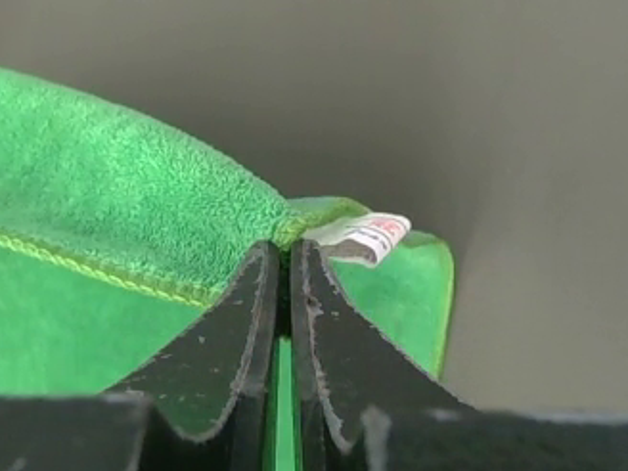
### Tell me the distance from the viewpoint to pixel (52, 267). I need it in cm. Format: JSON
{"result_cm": 41.7}

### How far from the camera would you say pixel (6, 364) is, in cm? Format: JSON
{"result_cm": 41.3}

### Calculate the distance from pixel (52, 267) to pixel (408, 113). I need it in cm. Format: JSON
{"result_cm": 21.2}

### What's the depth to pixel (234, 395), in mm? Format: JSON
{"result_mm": 77}

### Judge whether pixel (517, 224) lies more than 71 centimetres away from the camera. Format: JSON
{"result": false}

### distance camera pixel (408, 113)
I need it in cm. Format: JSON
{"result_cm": 37.8}

